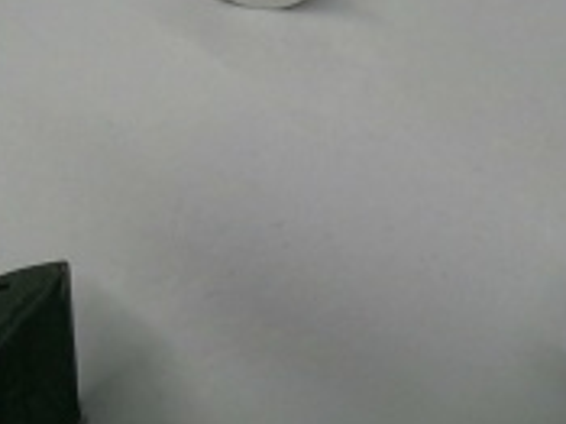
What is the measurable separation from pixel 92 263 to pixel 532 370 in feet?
0.223

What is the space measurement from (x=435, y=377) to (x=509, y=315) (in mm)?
16

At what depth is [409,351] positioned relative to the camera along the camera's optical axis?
10.4 centimetres

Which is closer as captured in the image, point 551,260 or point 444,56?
point 551,260

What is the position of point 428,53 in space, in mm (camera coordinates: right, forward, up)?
(28, 136, 30)

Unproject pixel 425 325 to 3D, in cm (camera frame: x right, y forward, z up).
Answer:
(2.2, 10.6, -1.7)

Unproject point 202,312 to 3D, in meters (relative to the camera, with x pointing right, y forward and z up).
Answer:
(-0.012, 0.107, -0.015)

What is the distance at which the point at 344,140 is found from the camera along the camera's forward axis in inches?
4.91

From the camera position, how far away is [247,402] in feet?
0.325

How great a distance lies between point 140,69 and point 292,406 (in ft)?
0.230

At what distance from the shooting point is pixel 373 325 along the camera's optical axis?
106 mm

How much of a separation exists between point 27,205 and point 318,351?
0.054 m

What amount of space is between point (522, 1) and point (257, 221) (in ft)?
0.243

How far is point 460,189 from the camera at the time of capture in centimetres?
12.0

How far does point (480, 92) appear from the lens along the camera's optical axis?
131 millimetres

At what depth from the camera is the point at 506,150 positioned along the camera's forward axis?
124 millimetres

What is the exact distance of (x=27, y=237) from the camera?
111 mm

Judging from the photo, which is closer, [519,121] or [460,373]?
[460,373]

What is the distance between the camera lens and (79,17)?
0.140 metres

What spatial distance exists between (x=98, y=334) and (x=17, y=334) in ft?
0.104

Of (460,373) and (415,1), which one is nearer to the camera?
(460,373)
